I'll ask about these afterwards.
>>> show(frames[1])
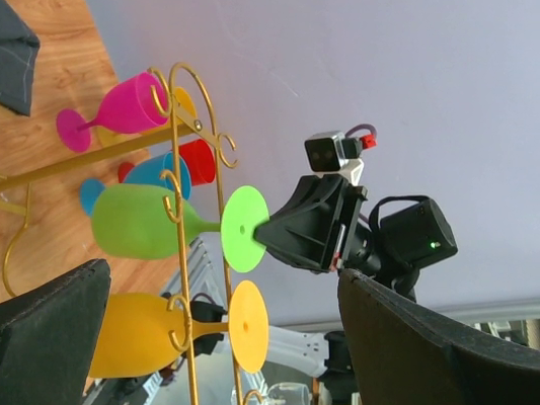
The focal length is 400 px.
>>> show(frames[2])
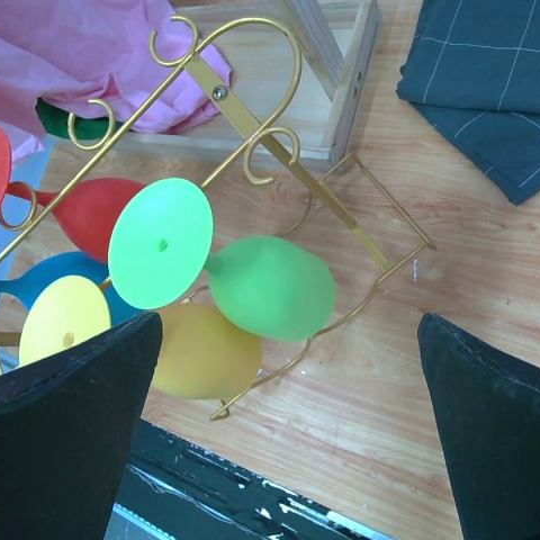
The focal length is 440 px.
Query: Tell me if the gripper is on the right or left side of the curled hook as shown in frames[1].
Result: right
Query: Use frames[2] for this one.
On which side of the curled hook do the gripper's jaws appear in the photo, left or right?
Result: right
